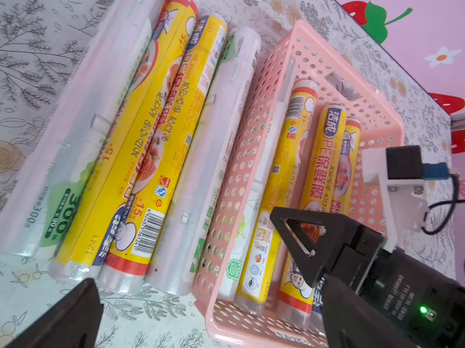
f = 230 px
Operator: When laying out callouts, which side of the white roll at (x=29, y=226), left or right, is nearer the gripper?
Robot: Right.
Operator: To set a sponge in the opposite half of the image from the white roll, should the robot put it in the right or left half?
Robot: Right.
